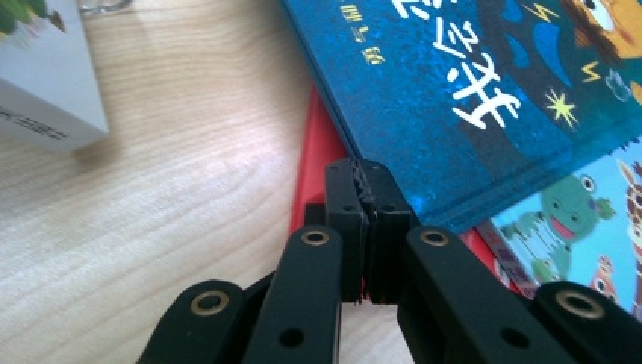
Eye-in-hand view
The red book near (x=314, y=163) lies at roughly 11.2 centimetres from the camera.
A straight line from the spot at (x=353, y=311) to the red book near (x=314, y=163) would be 5.5 centimetres long.
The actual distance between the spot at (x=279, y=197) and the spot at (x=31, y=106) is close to 7.3 centimetres.
